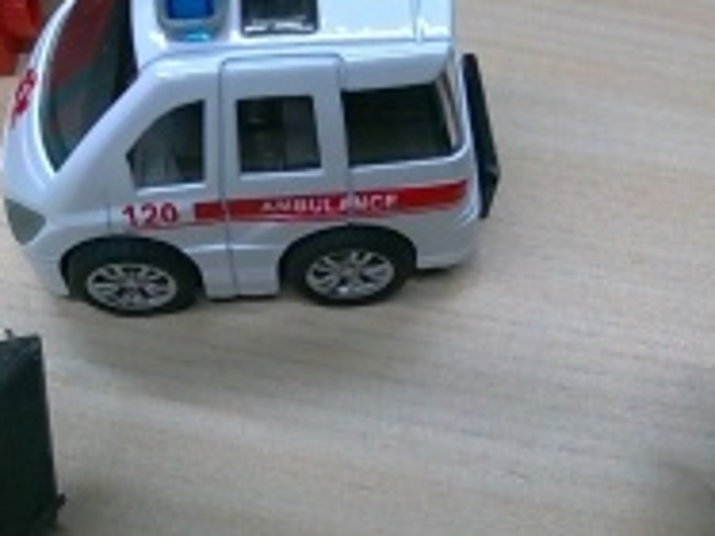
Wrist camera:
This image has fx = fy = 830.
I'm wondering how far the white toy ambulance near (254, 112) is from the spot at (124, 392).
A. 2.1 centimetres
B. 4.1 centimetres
B
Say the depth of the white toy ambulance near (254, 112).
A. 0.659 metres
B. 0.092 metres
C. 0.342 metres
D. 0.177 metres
B
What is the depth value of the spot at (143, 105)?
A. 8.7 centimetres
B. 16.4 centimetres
A
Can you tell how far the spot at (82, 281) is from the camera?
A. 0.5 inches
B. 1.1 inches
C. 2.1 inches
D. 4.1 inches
D
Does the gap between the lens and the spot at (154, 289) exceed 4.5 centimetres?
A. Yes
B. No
A
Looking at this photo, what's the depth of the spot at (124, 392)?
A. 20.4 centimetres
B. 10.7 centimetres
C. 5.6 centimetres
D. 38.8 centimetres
B
